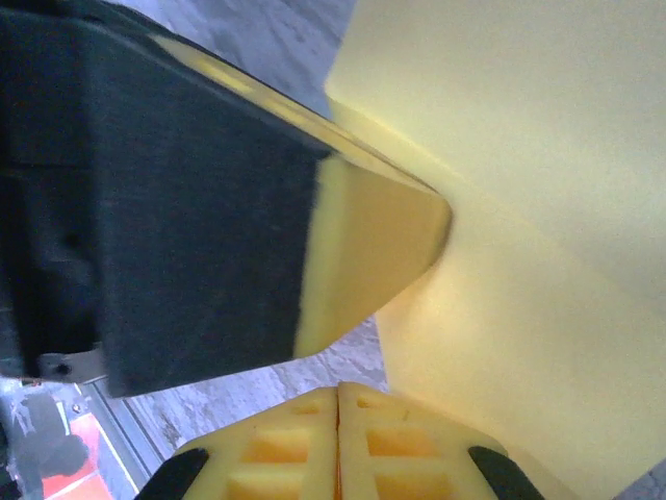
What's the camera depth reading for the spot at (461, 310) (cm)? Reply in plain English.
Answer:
About 9.1 cm from the camera.
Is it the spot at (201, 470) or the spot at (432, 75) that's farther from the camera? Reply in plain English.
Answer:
I think the spot at (432, 75).
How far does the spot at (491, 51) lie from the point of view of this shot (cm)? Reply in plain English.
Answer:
Roughly 7.6 cm from the viewpoint.
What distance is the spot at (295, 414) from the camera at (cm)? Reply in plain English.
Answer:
The depth is 7.6 cm.
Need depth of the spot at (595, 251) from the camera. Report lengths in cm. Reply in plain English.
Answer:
Roughly 7.2 cm from the viewpoint.
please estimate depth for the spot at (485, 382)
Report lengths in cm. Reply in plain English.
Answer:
Depth: 9.1 cm.
